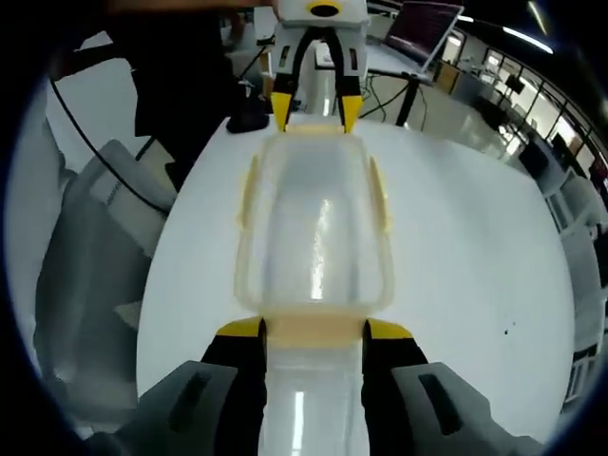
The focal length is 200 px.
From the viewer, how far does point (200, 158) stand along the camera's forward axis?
0.349 m

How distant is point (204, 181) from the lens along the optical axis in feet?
1.031

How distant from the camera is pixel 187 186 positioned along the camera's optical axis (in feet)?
1.015

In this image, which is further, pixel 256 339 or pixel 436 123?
pixel 436 123

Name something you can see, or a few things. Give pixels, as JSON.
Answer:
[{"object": "laptop", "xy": [425, 28]}]

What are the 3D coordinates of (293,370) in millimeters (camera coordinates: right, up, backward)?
(-21, -156, -185)

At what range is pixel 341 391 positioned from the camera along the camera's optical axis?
0.566ft

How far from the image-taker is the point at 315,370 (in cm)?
18.6

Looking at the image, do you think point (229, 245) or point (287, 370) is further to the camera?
point (229, 245)

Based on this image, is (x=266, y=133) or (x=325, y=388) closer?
(x=325, y=388)

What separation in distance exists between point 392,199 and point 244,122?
0.346 meters

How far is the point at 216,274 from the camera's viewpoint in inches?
9.31

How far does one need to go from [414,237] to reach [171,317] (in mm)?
364

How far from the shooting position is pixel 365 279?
0.232 m

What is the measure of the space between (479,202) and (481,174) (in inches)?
5.32

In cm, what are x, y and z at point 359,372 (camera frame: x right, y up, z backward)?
(5.4, -16.2, -18.4)

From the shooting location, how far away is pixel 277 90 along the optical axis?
0.539 ft

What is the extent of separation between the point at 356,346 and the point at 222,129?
0.498m
